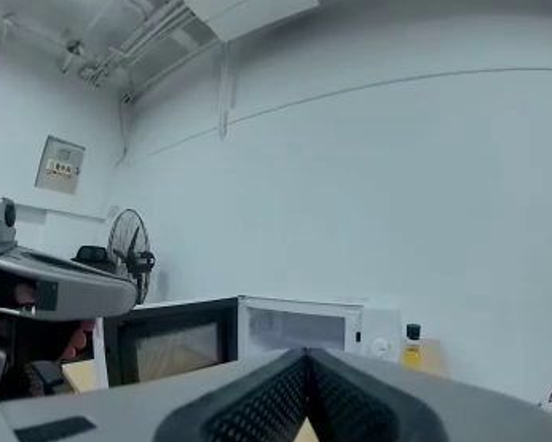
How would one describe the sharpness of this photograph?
The photograph is somewhat soft, with little fine detail visible.
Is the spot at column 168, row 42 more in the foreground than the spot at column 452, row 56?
No.
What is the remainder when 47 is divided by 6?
The remainder is 5
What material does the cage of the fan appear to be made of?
The cage of the fan appears to be made of thin metal wire.
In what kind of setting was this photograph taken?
An indoor room with plain, pale walls
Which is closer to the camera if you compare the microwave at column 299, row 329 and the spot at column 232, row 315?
The spot at column 232, row 315.
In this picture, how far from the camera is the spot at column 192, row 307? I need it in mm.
Roughly 521mm.
